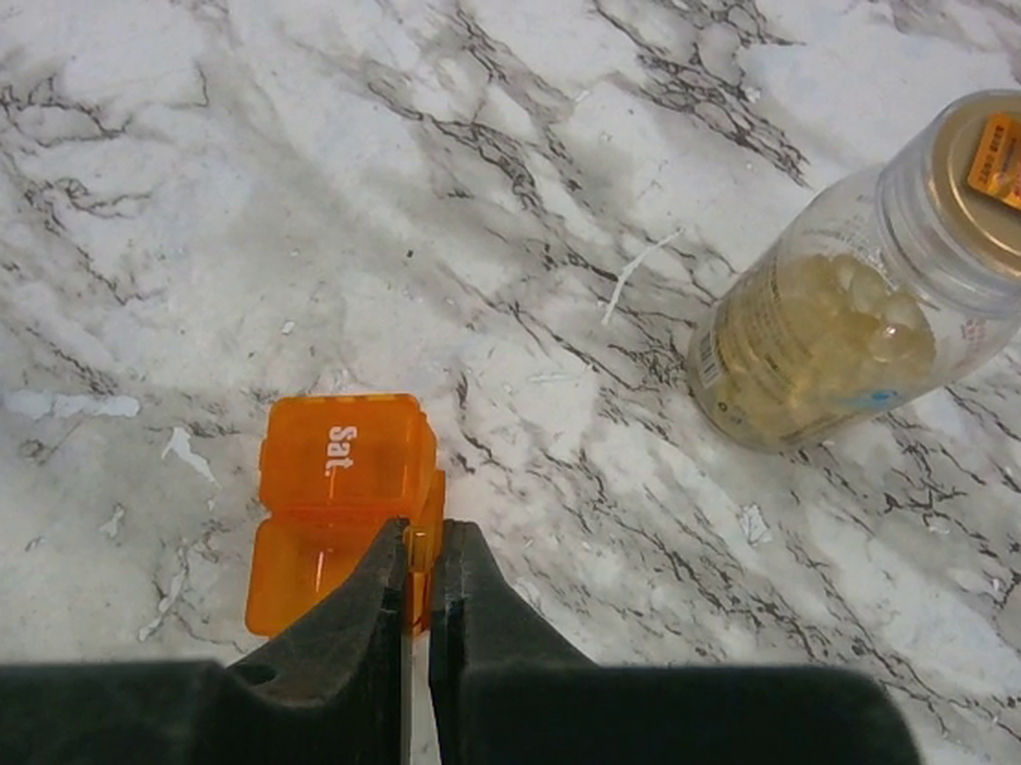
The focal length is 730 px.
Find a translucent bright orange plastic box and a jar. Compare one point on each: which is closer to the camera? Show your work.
Translucent bright orange plastic box: pixel (346, 460), depth ≈ 16.9 cm
Jar: pixel (911, 267), depth ≈ 13.2 cm
Compare the depths: 13.2 < 16.9
Answer: jar
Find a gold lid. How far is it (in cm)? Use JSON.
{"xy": [1005, 238], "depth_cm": 12.0}
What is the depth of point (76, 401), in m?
0.193
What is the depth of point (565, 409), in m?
0.205
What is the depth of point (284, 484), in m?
0.170
